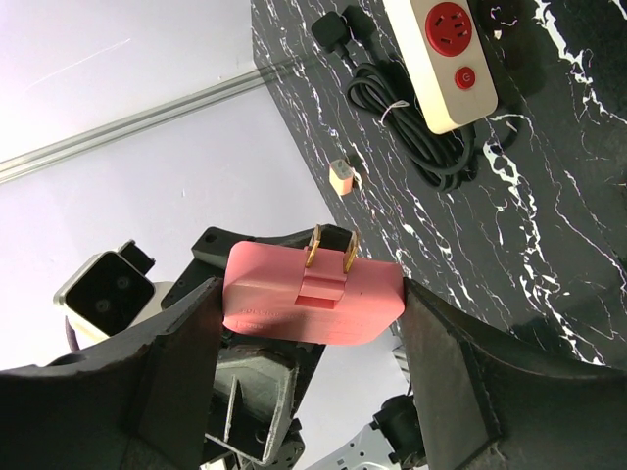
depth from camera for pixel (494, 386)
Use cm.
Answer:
approx. 7.2 centimeters
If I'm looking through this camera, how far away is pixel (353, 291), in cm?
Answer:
approx. 12.9 centimeters
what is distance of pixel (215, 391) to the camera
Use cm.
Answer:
approx. 18.2 centimeters
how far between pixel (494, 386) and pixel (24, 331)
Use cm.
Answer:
approx. 95.2 centimeters
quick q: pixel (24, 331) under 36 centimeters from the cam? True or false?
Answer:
false
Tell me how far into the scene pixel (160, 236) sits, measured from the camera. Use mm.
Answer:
approx. 847 millimeters
